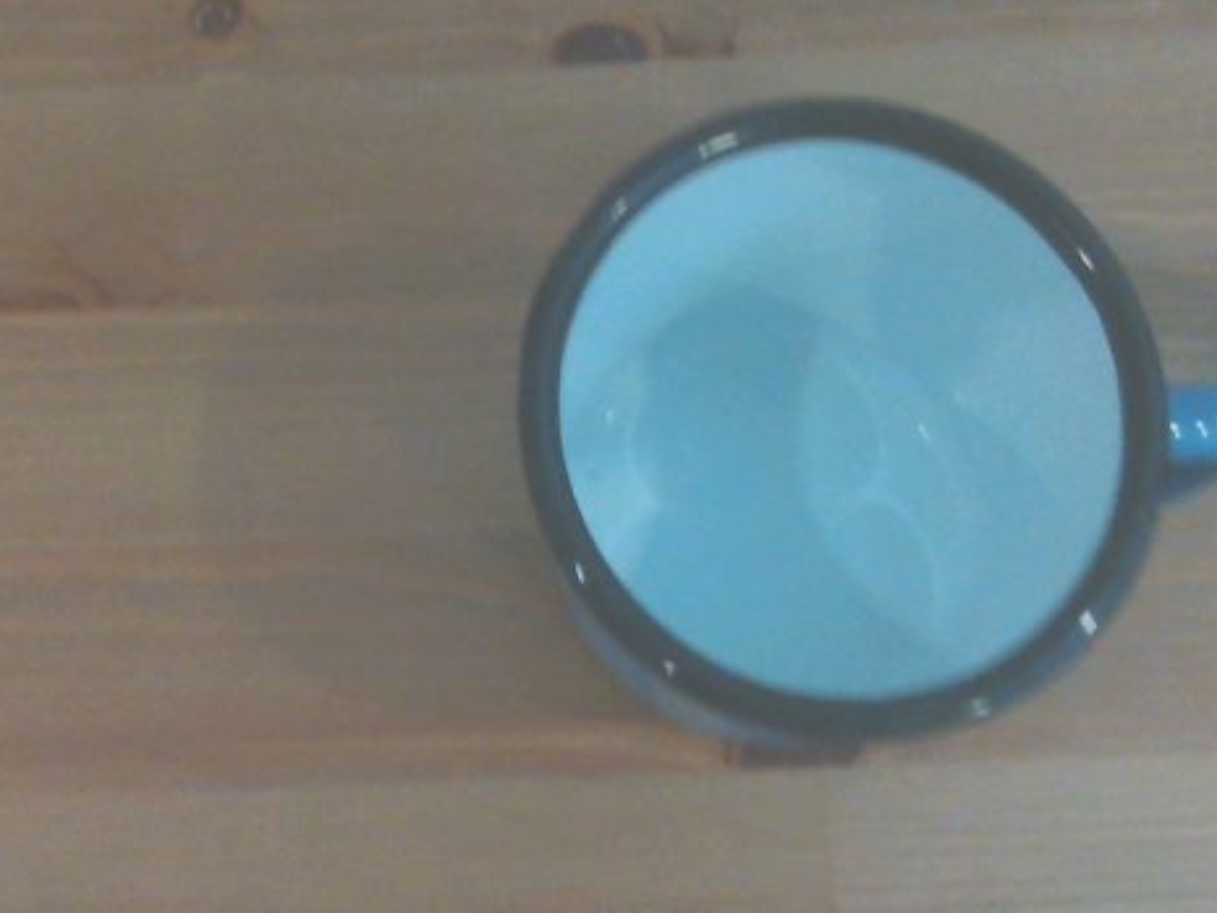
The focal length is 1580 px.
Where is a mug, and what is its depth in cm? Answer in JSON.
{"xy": [859, 435], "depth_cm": 28.5}
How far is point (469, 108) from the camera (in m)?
0.323
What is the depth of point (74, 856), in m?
0.292
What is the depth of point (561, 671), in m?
0.296
